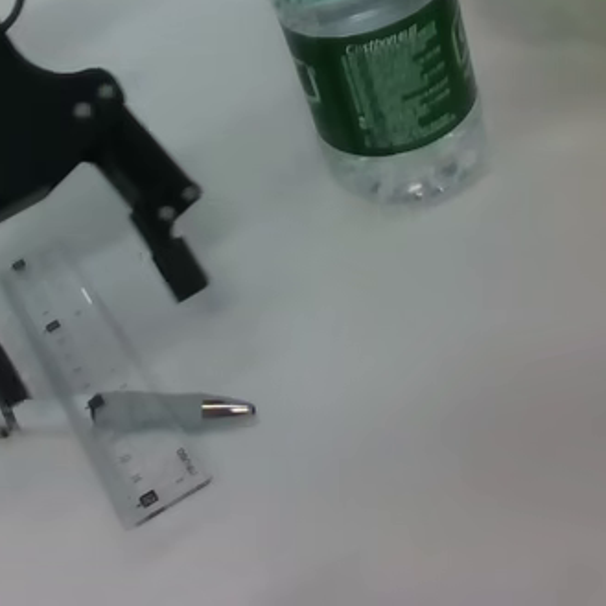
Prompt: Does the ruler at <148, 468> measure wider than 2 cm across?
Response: yes

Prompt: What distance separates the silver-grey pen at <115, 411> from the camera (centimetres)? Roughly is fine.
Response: Somewhere near 37 cm.

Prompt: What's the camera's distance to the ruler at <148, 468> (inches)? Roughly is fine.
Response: Estimated at 14 in.

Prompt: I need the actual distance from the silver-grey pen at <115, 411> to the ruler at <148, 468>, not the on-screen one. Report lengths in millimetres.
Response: Close to 23 mm.

